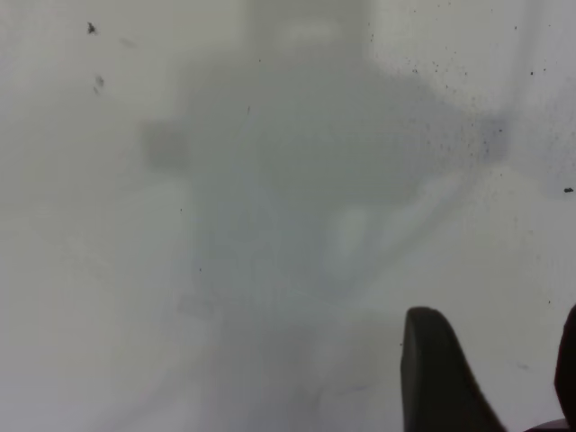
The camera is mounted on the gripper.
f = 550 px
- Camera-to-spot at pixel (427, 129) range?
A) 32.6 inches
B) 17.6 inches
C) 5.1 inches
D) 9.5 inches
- D)
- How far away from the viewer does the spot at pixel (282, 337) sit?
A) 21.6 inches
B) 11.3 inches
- B)
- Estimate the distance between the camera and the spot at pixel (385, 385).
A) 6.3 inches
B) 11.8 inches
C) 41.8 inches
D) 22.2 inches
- B)
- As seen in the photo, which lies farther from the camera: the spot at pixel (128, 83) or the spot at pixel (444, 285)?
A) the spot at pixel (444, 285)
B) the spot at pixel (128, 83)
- A)
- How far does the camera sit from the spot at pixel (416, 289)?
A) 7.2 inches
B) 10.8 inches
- B)
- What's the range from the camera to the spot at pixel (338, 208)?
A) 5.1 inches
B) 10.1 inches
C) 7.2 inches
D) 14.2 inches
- B)
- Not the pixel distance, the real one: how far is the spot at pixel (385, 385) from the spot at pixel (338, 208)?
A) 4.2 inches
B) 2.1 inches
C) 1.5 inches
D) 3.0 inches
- A)
